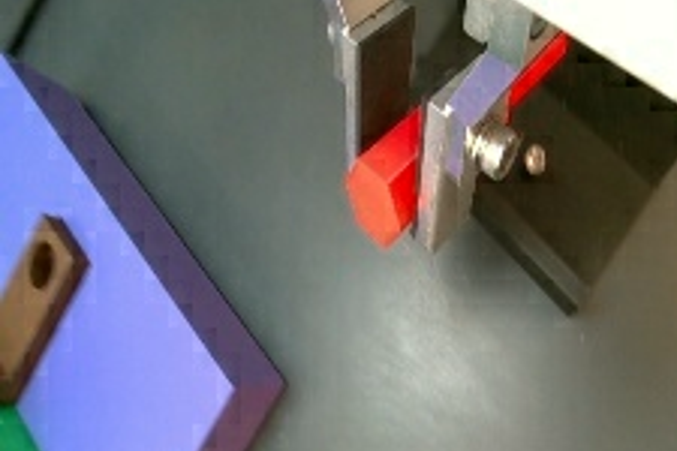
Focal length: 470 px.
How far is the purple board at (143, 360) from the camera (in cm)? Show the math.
Physical size ≈ 11.9 cm
Edge pixels: (43, 360), (266, 360)
Size in the image = 266 − 43 = 223 px
Depth = focal length × physical size / size in the image = 470 × 11.9 / 223 = 25.1 cm
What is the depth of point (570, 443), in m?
0.220
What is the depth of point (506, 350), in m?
0.232
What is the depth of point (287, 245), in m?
0.274
